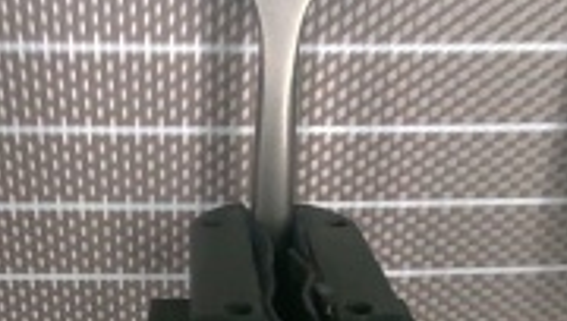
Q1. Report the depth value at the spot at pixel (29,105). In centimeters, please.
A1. 10.6

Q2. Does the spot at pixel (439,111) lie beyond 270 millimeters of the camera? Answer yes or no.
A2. No

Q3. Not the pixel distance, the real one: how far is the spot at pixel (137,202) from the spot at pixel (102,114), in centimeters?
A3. 1.6

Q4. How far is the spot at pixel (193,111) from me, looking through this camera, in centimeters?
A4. 11.0

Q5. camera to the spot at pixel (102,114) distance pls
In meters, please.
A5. 0.108

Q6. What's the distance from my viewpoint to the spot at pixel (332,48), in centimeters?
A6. 11.0

